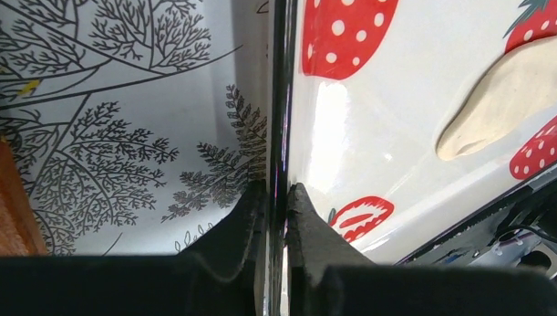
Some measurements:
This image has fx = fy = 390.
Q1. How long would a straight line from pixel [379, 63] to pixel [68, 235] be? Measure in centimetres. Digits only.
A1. 11.6

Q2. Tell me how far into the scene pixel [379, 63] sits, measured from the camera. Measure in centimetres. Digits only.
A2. 14.0

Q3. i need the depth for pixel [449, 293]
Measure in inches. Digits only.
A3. 1.3

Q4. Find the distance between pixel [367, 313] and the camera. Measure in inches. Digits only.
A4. 1.2

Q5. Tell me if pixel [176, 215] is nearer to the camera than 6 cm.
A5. no

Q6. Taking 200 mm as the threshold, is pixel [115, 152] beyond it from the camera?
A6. no

